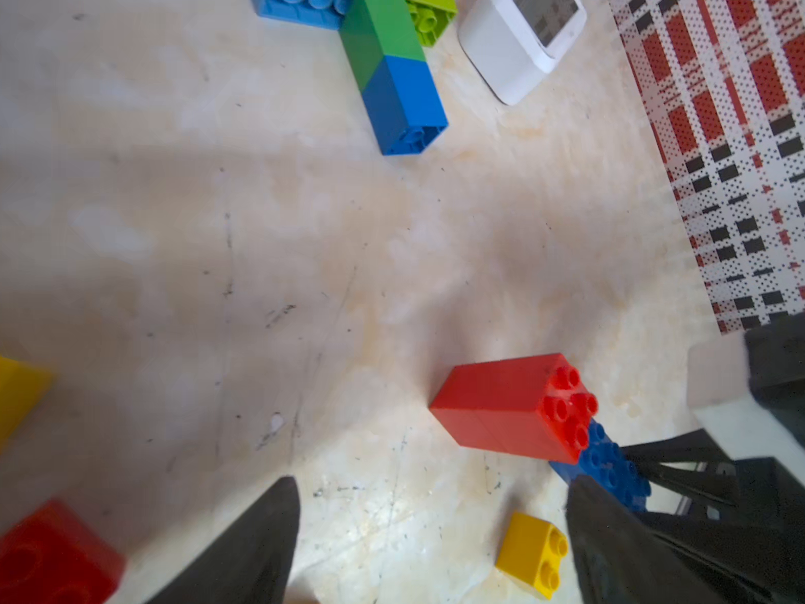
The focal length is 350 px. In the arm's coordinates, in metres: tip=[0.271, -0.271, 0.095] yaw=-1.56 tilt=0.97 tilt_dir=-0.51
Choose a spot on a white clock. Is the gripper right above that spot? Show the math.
White clock: at (517, 34)
Where the gripper would land: (327, 468)
Error right in the picture: about 0.098 m
Error up in the picture: about 0.275 m
Picture right, in the arm's axes = (cos(yaw), sin(yaw)) = (cos(-1.56), sin(-1.56)) = (0.011, -1.000)
Picture up, in the arm's axes = (-sin(yaw), cos(yaw)) = (1.000, 0.011)
Move = error right * picture right + error up * picture up = 0.098 * (0.011, -1.000) + 0.275 * (1.000, 0.011) = (0.276, -0.095) m
Goal = tip + move = (0.271, -0.271) + (0.276, -0.095) = (0.547, -0.366) m
Length of the move = sqrt(0.276^2 + (-0.095)^2) = 0.292 m
Lined up (within 0.02 m)? 0.292 >= 0.02, so no
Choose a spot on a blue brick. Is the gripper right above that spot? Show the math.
Blue brick: at (402, 100)
Where the gripper would land: (327, 468)
Error right in the picture: about 0.011 m
Error up in the picture: about 0.175 m
Picture right, in the arm's axes = (cos(yaw), sin(yaw)) = (cos(-1.56), sin(-1.56)) = (0.011, -1.000)
Picture up, in the arm's axes = (-sin(yaw), cos(yaw)) = (1.000, 0.011)
Move = error right * picture right + error up * picture up = 0.011 * (0.011, -1.000) + 0.175 * (1.000, 0.011) = (0.175, -0.009) m
Goal = tip + move = (0.271, -0.271) + (0.175, -0.009) = (0.446, -0.280) m
Length of the move = sqrt(0.175^2 + (-0.009)^2) = 0.175 m
Lined up (within 0.02 m)? 0.175 >= 0.02, so no
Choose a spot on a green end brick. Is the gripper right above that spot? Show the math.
Green end brick: at (378, 34)
Where the gripper would land: (327, 468)
Error right in the picture: about -0.007 m, ignoring height (the point only appears right of the landing spot because of the viewpoint)
Error up in the picture: about 0.207 m
Picture right, in the arm's axes = (cos(yaw), sin(yaw)) = (cos(-1.56), sin(-1.56)) = (0.011, -1.000)
Picture up, in the arm's axes = (-sin(yaw), cos(yaw)) = (1.000, 0.011)
Move = error right * picture right + error up * picture up = -0.007 * (0.011, -1.000) + 0.207 * (1.000, 0.011) = (0.207, 0.009) m
Goal = tip + move = (0.271, -0.271) + (0.207, 0.009) = (0.478, -0.262) m
Length of the move = sqrt(0.207^2 + 0.009^2) = 0.207 m
Lined up (within 0.02 m)? 0.207 >= 0.02, so no
